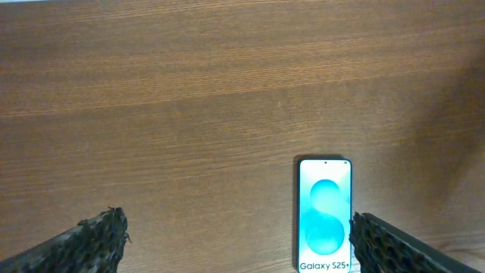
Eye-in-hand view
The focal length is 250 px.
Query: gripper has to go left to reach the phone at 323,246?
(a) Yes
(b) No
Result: b
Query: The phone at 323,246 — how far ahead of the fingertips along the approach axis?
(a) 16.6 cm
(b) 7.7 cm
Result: a
